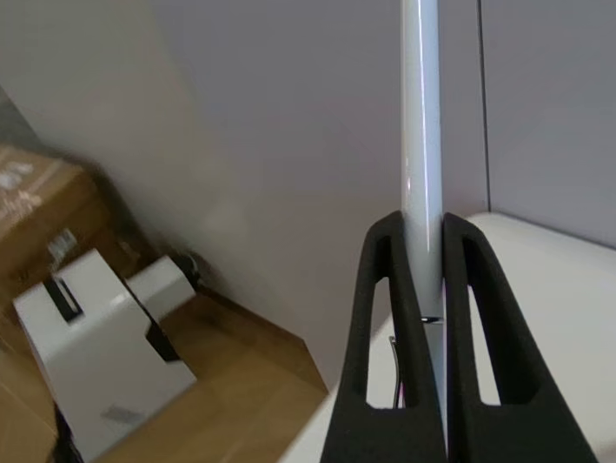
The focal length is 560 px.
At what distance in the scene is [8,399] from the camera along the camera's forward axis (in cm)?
152.0

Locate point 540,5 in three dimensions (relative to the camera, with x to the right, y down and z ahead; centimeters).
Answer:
(15.3, -14.9, 35.6)

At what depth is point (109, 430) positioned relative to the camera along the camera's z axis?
130.3 centimetres

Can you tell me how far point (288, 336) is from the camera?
1.44m

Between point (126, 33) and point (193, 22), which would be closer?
point (193, 22)

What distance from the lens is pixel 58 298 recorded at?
122.5 cm

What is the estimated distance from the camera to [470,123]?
0.47 m

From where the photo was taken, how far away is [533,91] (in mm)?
403

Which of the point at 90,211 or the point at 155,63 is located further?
the point at 90,211

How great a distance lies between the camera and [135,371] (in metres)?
1.27

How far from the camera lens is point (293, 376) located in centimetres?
134.4

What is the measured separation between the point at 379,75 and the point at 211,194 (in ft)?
2.01

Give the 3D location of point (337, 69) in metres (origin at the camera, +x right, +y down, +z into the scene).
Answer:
(0.029, -0.151, 0.531)

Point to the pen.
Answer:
(422, 92)

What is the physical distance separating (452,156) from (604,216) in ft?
0.47

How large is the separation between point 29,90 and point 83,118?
19.8 cm

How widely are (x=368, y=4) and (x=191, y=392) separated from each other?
1140 millimetres
